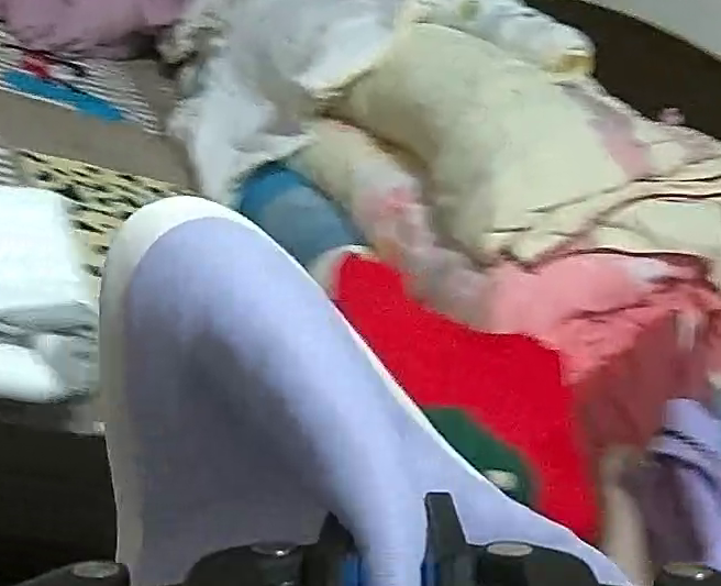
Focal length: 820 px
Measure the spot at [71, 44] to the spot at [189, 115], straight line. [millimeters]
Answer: 265 mm.
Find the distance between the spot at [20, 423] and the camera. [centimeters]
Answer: 43.1 cm.
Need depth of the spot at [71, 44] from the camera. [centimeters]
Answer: 120.3 cm.
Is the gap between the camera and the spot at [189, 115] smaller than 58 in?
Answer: Yes.
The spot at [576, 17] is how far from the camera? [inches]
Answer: 55.6 in.
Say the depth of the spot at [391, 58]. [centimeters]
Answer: 94.0 cm.
